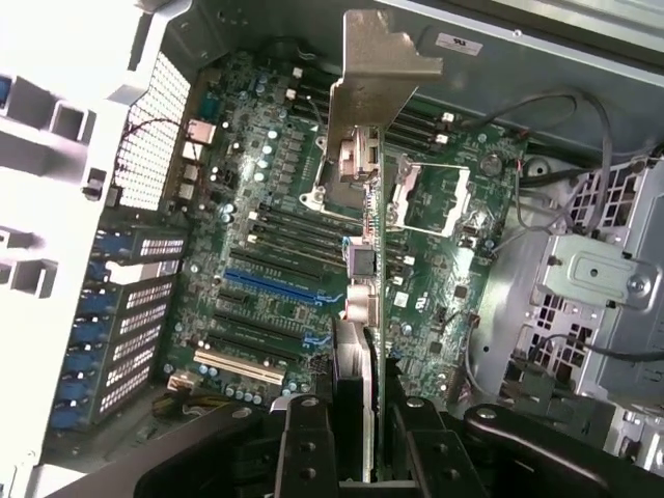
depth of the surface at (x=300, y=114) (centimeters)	38.4
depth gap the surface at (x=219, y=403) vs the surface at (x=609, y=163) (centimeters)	7.4
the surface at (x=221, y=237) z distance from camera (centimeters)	38.9
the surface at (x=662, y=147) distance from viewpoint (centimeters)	34.1
